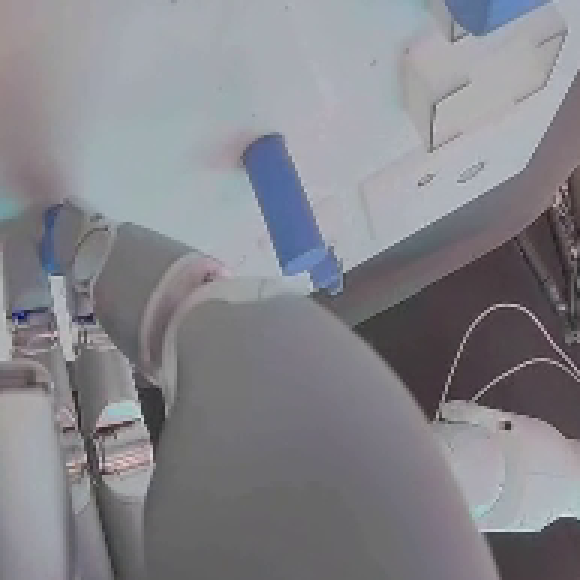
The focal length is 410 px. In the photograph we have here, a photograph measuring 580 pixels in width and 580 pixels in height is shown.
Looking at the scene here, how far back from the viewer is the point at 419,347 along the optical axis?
2.618 ft

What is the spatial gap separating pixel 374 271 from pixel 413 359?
379 millimetres

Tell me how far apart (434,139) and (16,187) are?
0.170 metres

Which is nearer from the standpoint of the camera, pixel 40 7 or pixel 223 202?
pixel 40 7

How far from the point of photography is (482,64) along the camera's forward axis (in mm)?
152

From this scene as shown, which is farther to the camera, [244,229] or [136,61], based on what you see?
[244,229]

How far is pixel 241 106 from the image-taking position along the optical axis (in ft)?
0.460

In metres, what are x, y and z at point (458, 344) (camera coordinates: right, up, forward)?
(0.335, -0.077, 0.784)

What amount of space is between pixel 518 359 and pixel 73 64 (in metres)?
0.853

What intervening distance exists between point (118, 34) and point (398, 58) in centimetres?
11.2

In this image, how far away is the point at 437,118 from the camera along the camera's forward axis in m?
0.165

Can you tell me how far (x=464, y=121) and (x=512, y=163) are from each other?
199 millimetres

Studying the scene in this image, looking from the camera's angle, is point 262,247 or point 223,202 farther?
point 262,247

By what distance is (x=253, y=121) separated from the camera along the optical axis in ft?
0.493

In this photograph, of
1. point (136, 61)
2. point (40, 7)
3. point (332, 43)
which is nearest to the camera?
point (40, 7)

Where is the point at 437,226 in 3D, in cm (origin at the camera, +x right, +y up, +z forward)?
(15.4, 5.4, 42.0)

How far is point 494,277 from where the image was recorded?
0.779 meters

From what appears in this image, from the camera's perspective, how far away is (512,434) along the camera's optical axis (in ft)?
1.313

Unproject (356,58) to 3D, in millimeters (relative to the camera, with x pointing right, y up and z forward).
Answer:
(27, 69, 146)

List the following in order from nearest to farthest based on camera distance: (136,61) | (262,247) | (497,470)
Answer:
(136,61), (262,247), (497,470)

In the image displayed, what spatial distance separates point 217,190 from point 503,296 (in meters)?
0.752

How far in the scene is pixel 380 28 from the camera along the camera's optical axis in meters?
0.139

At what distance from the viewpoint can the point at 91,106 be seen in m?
0.105
